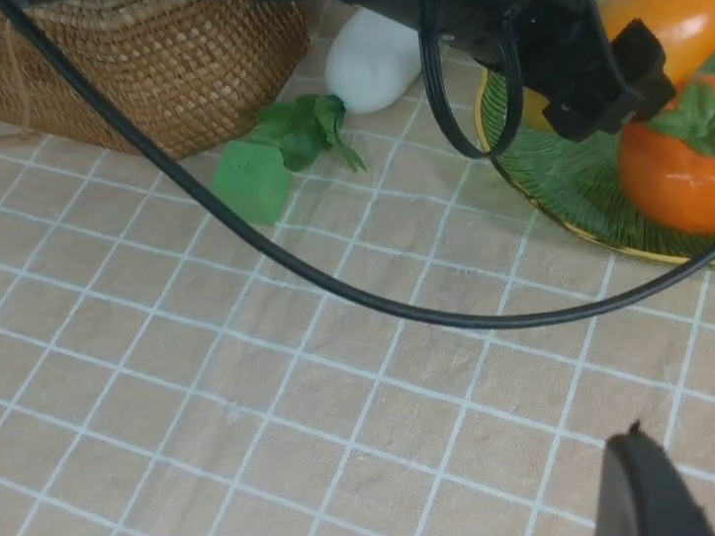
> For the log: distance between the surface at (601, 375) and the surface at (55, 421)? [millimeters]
297 mm
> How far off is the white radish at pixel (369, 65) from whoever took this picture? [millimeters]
568 mm
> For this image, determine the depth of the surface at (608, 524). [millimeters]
95 mm
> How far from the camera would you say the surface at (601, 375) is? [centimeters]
46.4 cm
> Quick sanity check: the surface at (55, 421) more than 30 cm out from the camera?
yep
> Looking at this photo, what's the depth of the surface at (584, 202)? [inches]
20.7 in
